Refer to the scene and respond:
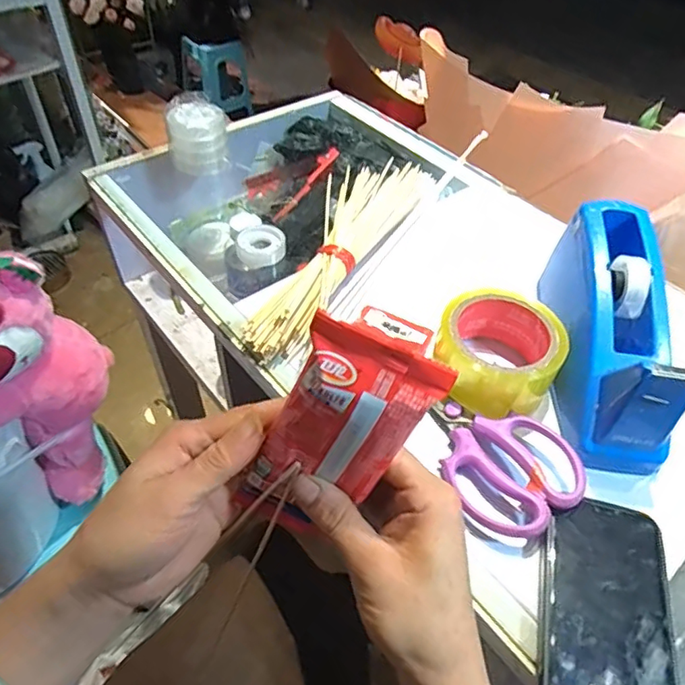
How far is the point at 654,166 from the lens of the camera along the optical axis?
834mm

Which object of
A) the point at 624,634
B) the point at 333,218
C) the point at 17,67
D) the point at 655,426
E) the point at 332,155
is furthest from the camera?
the point at 17,67

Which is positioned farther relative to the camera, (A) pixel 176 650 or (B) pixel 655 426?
(A) pixel 176 650

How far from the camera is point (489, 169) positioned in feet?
2.847

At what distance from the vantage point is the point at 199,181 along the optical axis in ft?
2.370

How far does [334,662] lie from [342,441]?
19.54 inches

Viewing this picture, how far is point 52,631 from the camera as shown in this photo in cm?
25.6

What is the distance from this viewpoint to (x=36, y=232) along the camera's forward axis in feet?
5.256

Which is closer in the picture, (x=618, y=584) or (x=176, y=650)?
(x=618, y=584)

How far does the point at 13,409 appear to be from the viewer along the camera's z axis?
0.532 m

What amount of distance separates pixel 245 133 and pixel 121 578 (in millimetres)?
648

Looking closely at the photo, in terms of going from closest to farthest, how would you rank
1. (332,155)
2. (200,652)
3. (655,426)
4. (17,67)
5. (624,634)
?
1. (624,634)
2. (655,426)
3. (200,652)
4. (332,155)
5. (17,67)

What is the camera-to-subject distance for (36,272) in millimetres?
503

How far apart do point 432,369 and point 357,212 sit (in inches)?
15.87

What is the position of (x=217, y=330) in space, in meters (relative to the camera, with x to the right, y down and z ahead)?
(-0.119, -0.011, 0.509)

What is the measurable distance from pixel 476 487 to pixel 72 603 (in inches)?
10.63

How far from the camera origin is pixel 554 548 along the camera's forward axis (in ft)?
1.172

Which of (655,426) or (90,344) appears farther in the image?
(90,344)

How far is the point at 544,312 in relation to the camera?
453 millimetres

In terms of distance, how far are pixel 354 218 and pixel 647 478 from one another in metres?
0.369

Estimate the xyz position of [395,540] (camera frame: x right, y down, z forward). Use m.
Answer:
(0.025, 0.094, 0.254)

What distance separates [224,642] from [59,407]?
294 mm

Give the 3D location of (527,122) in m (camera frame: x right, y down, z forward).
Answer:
(0.271, -0.323, 0.787)
